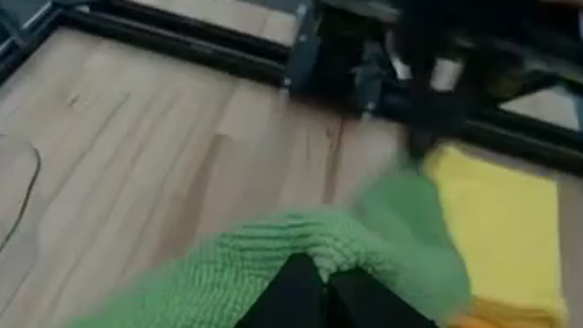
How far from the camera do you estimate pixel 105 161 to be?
566 millimetres

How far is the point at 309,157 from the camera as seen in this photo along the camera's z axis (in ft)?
2.076

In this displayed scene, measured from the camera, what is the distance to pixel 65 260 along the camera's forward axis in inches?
18.77

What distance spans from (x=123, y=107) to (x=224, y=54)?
0.154 meters

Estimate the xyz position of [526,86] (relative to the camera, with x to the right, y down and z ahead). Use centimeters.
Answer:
(12.7, -4.2, 31.1)

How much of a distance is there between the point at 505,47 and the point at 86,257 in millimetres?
375

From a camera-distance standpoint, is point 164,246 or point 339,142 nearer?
point 164,246

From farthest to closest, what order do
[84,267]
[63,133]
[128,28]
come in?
[128,28], [63,133], [84,267]

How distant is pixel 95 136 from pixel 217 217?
0.161 metres

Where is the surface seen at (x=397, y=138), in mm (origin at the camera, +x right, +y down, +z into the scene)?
(126, -30, 688)

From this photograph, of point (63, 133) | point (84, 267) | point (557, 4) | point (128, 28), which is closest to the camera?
point (557, 4)

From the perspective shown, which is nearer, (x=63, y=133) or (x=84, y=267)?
(x=84, y=267)

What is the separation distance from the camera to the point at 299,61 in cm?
72.4

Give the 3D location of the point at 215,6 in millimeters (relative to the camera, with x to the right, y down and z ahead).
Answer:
(-109, -225, 815)

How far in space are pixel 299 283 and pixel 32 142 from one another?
546 millimetres

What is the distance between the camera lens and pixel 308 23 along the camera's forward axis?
786 mm

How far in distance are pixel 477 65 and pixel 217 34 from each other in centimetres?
50.7

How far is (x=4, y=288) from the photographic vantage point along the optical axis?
44.7cm

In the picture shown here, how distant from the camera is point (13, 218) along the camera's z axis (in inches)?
19.53

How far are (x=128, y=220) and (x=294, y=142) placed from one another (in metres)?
0.213

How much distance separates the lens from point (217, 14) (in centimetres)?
79.8

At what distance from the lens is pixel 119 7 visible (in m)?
0.748

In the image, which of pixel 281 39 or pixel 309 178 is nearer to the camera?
pixel 309 178
